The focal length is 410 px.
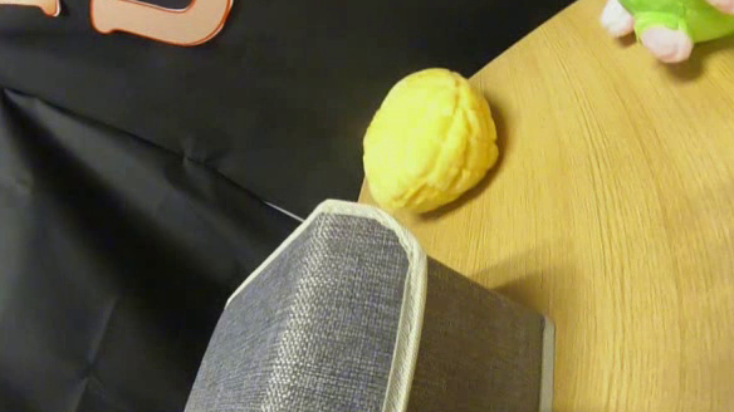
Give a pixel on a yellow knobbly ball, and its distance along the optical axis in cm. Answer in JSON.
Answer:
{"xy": [430, 140], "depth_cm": 37.7}

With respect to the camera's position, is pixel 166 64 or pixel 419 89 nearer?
pixel 419 89

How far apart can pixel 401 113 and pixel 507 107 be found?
126 mm

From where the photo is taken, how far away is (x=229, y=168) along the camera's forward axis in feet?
3.62

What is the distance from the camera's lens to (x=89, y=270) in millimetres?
764

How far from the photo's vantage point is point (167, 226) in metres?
0.90

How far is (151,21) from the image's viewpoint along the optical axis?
0.71m

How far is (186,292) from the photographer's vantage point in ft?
2.77

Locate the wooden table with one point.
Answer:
(671,221)

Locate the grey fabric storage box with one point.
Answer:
[495, 359]

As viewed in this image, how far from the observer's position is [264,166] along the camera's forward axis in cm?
108.1

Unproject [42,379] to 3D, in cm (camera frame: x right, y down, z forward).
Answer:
(-69.0, 39.4, 59.7)

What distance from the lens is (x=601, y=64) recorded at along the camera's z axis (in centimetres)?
25.1

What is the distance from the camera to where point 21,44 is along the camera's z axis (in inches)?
28.53

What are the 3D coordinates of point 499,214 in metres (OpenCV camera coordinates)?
(0.097, 0.004, 0.292)

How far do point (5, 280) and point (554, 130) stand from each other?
1.05m

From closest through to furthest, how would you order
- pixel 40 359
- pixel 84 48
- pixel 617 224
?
pixel 617 224 < pixel 40 359 < pixel 84 48

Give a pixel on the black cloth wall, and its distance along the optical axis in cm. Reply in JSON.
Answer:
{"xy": [30, 284], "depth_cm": 68.4}

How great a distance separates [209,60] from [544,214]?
0.80 m

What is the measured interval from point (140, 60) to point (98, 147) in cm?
29.3

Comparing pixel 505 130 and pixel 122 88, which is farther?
pixel 122 88
